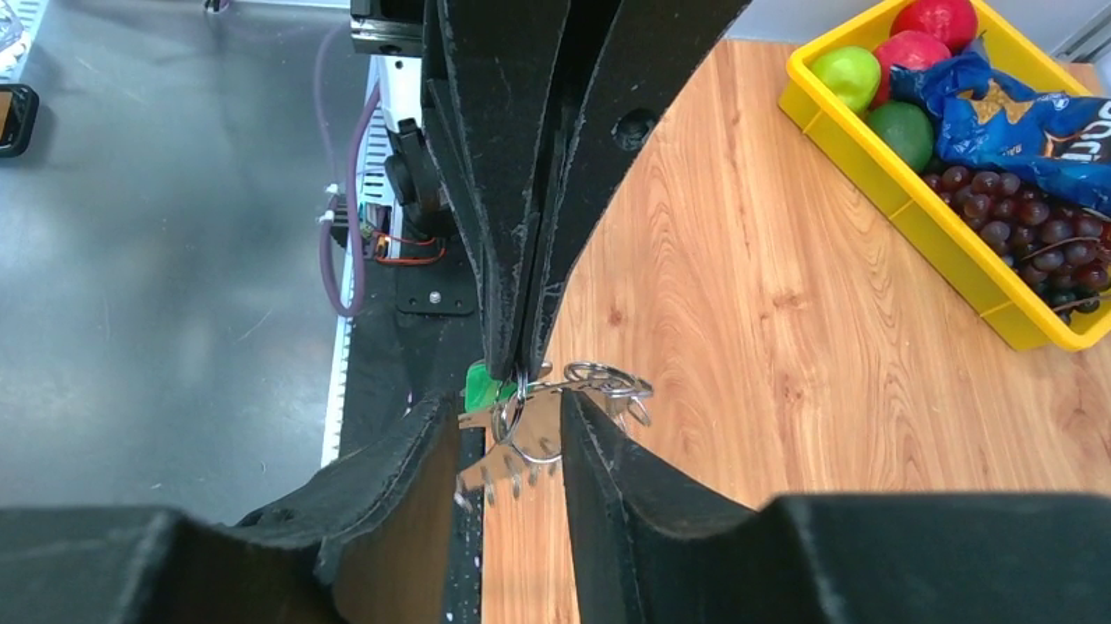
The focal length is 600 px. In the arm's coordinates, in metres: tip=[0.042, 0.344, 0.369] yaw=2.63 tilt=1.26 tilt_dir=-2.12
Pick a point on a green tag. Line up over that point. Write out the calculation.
Green tag: pixel (480, 384)
Spot straight below the gripper: (485, 419)
Offset right in the picture ≈ -0.001 m
Offset up in the picture ≈ 0.011 m
Picture right, in the arm's axes = (cos(yaw), sin(yaw)) = (cos(2.63), sin(2.63)) = (-0.872, 0.490)
Picture up, in the arm's axes = (-sin(yaw), cos(yaw)) = (-0.490, -0.872)
Move = offset right * picture right + offset up * picture up = -0.001 * (-0.872, 0.490) + 0.011 * (-0.490, -0.872) = (-0.005, -0.010) m
New position = tip + move = (0.042, 0.344) + (-0.005, -0.010) = (0.037, 0.334) m
Length of the move = sqrt((-0.005)^2 + (-0.010)^2) = 0.011 m
Lined up before moving (within 0.02 m)? 0.011 < 0.02, so yes
